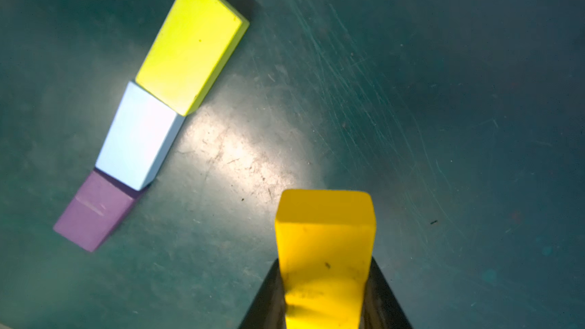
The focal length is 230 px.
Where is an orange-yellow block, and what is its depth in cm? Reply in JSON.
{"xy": [324, 220], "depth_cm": 6.8}
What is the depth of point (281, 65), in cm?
13.5
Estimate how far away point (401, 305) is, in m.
0.200
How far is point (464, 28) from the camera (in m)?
0.128
